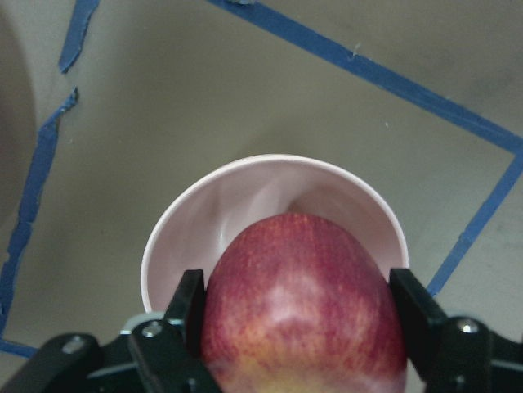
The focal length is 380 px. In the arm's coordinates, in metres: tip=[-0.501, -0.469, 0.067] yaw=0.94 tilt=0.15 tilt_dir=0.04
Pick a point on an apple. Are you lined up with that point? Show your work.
Apple: at (300, 317)
Spot straight below the gripper: (295, 288)
Error right in the image ~ -0.005 m
Error up in the image ~ 0.017 m (as if seen from straight overhead; perspective puts the point's pixel below the landing spot)
Image right, in the arm's axes = (cos(yaw), sin(yaw)) = (cos(0.94), sin(0.94)) = (0.590, 0.808)
Image up, in the arm's axes = (-sin(yaw), cos(yaw)) = (-0.808, 0.590)
Move = error right * image right + error up * image up = -0.005 * (0.590, 0.808) + 0.017 * (-0.808, 0.590) = (-0.017, 0.006) m
Target = tip + move = (-0.501, -0.469) + (-0.017, 0.006) = (-0.518, -0.463) m
Length of the move = sqrt((-0.017)**2 + 0.006**2) = 0.018 m
Lined up (within 0.02 m)? 0.018 < 0.02, so yes
